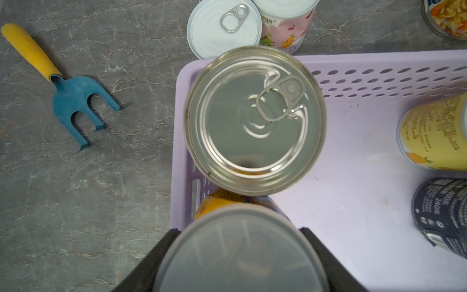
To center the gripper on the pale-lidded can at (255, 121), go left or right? Should be right.
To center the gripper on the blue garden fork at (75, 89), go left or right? Should be left.
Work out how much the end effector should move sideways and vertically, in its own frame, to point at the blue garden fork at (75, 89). It's 0.219 m to the left and 0.049 m up.
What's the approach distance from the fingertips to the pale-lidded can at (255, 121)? 0.029 m.
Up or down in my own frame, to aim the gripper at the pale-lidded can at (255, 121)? In the gripper's frame, the vertical direction toward the pale-lidded can at (255, 121) is up.
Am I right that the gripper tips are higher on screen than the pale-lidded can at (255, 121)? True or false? False.
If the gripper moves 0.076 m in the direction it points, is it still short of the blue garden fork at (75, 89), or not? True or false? True
